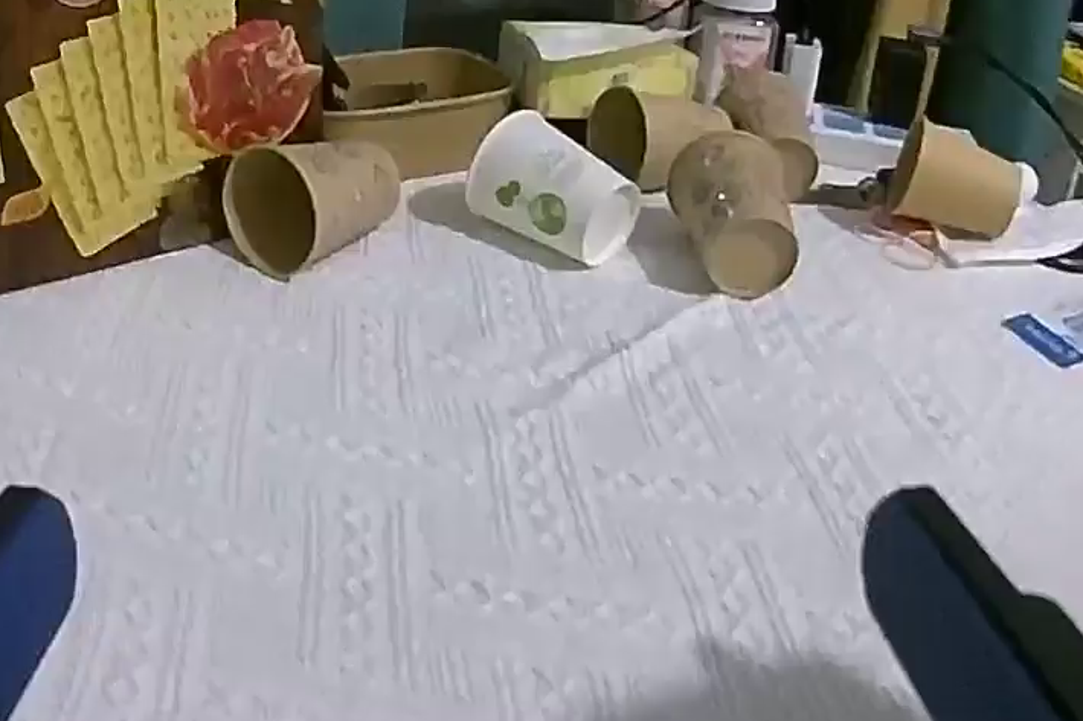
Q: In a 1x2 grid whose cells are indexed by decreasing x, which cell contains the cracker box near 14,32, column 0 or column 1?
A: Column 1.
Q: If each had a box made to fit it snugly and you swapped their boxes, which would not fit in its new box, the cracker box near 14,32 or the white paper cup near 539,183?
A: The cracker box.
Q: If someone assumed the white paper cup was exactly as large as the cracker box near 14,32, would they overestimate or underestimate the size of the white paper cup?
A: Overestimate.
